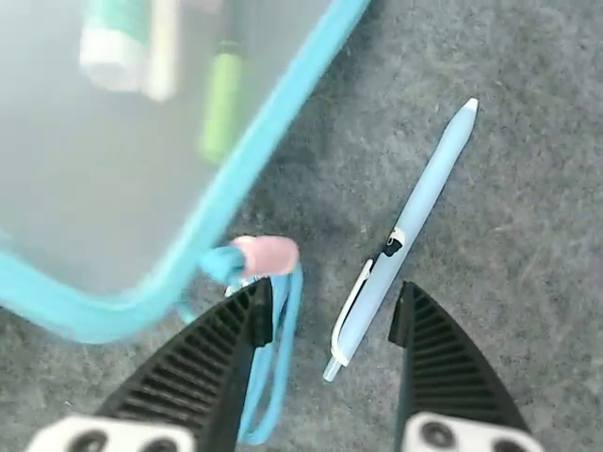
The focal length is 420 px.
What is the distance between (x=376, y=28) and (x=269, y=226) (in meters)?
0.105

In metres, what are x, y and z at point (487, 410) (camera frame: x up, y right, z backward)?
(-0.036, 0.035, -0.084)

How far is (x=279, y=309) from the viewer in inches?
7.64

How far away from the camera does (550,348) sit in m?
0.207

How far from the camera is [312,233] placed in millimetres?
199

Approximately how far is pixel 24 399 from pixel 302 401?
5.02 inches

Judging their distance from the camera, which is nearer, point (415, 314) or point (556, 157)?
point (415, 314)

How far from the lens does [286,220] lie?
0.198 m

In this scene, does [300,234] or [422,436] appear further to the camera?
[300,234]

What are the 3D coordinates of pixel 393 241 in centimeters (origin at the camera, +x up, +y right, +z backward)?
(-0.7, 3.8, -19.7)

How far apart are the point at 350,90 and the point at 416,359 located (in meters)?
0.137

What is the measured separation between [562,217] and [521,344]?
0.064 meters

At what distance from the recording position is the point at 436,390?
88 millimetres

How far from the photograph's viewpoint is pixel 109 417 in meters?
0.078

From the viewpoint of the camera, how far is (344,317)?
20.0cm

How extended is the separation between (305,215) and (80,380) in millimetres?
128

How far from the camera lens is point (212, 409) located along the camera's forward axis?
3.31 inches

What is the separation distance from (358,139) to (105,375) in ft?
0.522

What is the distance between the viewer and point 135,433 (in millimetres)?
72

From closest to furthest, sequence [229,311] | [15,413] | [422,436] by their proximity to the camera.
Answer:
[422,436]
[229,311]
[15,413]

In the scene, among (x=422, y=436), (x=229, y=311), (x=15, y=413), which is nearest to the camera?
(x=422, y=436)

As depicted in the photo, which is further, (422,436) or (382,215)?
(382,215)

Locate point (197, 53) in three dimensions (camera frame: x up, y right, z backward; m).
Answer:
(0.077, -0.050, -0.188)
